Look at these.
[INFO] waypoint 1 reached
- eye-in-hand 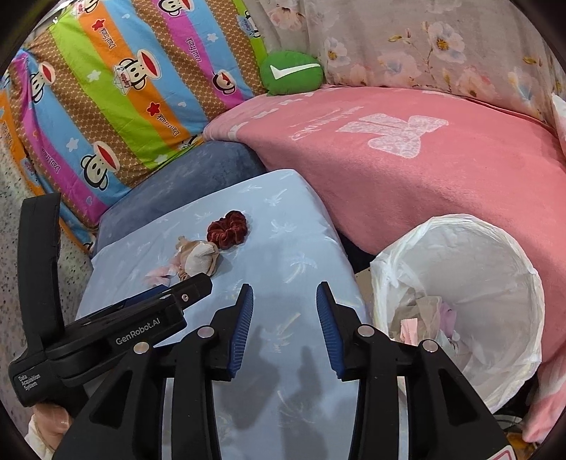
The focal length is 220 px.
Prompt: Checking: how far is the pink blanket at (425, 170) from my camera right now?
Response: 29.0 centimeters

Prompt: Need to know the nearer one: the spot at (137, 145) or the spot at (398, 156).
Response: the spot at (398, 156)

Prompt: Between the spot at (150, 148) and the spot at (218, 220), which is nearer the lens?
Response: the spot at (218, 220)

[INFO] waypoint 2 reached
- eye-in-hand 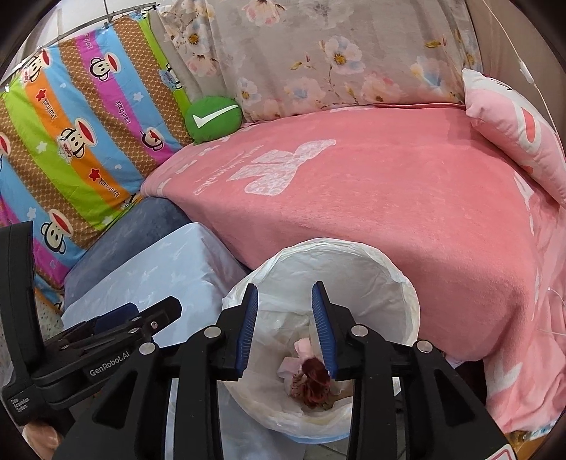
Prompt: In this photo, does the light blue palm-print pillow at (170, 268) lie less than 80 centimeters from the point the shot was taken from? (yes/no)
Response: yes

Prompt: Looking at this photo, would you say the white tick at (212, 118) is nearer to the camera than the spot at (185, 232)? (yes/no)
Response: no

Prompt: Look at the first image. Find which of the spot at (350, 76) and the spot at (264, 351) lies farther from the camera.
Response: the spot at (350, 76)

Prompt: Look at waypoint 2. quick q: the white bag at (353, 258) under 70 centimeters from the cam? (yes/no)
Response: yes

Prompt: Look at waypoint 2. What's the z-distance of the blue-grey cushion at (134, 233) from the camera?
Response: 73.1 centimeters

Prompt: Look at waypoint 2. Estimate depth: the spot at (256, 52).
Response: 74.0 centimeters

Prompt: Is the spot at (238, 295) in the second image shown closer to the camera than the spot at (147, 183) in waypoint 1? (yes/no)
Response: yes

